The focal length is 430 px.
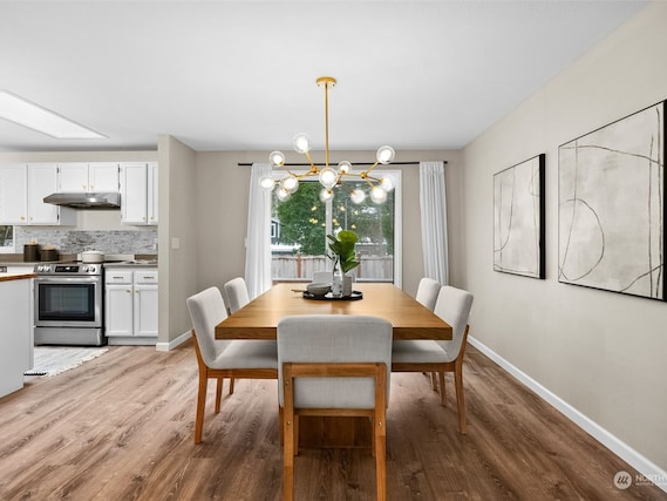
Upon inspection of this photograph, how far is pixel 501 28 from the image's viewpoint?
8.11 ft

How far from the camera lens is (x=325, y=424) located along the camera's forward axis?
2.51 metres

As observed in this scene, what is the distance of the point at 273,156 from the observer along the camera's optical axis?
3186 mm

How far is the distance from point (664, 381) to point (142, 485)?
8.43 ft

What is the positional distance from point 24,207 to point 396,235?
4.68m

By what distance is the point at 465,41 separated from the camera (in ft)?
8.61

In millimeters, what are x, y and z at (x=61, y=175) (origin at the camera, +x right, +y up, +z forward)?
(-3334, 919, 5230)

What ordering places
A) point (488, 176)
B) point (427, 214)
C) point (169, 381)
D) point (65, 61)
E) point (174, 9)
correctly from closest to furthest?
point (174, 9) < point (65, 61) < point (169, 381) < point (488, 176) < point (427, 214)

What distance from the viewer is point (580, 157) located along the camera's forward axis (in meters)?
2.79

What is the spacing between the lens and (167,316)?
15.4ft

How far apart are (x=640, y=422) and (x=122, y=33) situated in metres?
3.57

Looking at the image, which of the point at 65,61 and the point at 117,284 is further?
the point at 117,284

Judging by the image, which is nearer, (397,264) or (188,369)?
(188,369)

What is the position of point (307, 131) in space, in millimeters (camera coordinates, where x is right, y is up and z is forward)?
(-279, 1275, 4644)

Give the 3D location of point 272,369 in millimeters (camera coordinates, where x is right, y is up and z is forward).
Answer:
(-349, -677, 2461)

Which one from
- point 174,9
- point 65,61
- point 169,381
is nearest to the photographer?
point 174,9

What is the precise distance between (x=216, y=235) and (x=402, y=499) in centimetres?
427

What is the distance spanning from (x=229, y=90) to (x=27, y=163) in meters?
3.50

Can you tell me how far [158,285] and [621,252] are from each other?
4251 mm

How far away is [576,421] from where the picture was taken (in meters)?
2.82

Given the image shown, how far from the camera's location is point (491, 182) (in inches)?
177

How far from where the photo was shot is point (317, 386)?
6.27 ft

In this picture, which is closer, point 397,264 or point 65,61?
point 65,61
